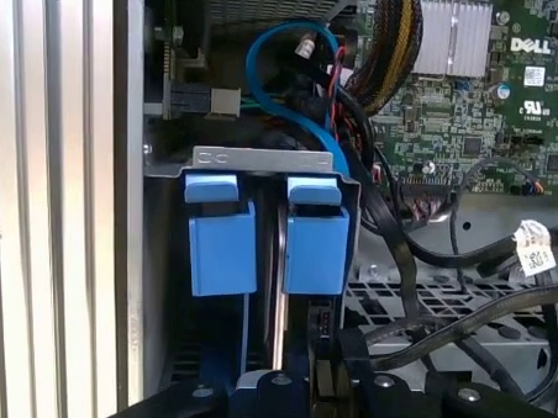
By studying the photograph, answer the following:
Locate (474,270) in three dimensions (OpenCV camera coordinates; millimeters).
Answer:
(128, 40, 318)

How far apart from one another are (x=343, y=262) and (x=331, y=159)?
0.034 metres

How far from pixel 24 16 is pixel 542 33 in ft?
1.011

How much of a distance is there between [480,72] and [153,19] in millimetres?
207

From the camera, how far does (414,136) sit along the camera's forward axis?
294 mm

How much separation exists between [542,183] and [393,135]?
0.107 metres

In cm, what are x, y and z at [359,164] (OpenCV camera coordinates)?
(3.4, -1.9, 20.6)

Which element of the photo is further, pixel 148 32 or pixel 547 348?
pixel 547 348

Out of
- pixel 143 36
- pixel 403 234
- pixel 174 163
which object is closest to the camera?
pixel 143 36

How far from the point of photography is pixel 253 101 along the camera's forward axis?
0.212 meters

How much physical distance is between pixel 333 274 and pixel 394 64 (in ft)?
0.340

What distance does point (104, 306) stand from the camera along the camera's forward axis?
1.055 ft

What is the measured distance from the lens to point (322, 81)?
0.203 metres

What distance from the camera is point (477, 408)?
9.9 cm

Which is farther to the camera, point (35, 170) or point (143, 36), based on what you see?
point (35, 170)

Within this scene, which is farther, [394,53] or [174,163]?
[394,53]

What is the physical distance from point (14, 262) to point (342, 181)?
0.243 meters

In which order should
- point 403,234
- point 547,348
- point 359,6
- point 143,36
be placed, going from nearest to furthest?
point 143,36 < point 403,234 < point 547,348 < point 359,6

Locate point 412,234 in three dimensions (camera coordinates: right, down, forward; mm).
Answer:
(86, 17, 315)

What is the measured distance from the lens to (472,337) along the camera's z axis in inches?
9.45

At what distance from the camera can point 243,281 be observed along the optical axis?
0.160 metres

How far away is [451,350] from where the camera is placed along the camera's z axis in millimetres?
237

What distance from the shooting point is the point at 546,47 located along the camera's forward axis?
0.955ft
